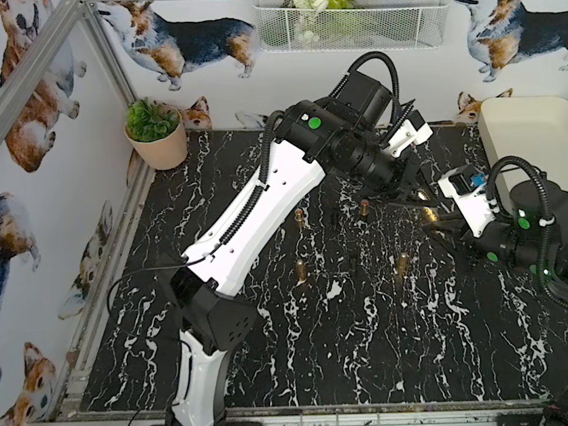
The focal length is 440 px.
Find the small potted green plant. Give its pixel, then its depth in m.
(156, 131), 1.052 m
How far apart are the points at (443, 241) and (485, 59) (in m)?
0.630
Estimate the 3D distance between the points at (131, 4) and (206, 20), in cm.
16.1
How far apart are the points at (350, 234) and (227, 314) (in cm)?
56.2
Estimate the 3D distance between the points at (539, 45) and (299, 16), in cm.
60.5
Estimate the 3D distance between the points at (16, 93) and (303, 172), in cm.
54.7
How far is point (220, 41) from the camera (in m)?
1.062
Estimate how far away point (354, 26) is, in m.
0.884
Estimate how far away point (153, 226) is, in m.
1.042
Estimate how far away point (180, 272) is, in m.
0.479
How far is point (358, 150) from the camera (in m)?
0.595
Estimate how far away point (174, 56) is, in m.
1.087
